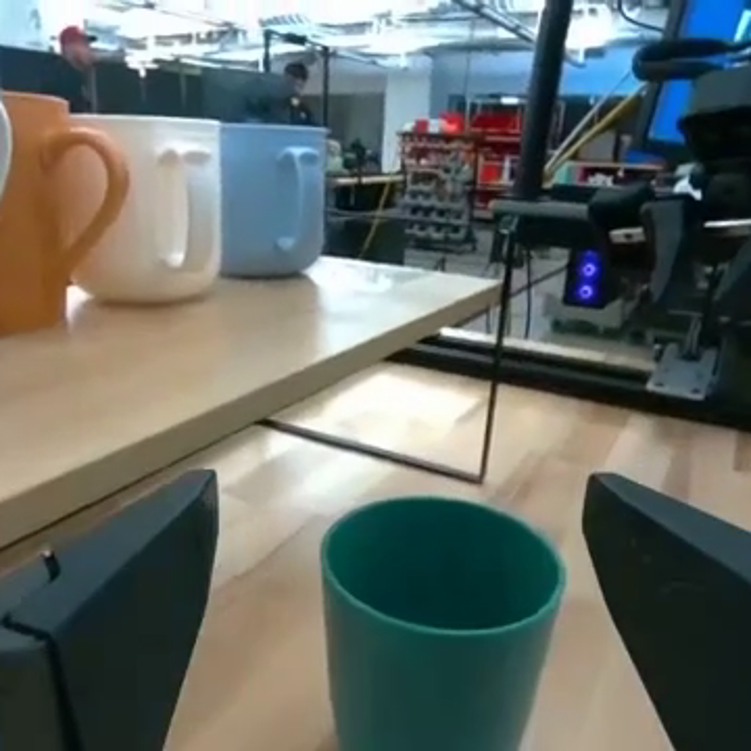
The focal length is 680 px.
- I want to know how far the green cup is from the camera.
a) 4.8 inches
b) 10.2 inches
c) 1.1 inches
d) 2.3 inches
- b) 10.2 inches
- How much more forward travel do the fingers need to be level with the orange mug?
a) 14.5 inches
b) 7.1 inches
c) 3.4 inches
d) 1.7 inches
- b) 7.1 inches
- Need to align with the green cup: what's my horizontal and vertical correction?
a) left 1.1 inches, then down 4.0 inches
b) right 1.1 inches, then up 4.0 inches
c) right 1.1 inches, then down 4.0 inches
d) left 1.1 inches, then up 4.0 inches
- c) right 1.1 inches, then down 4.0 inches
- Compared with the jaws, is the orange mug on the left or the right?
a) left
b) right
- a) left
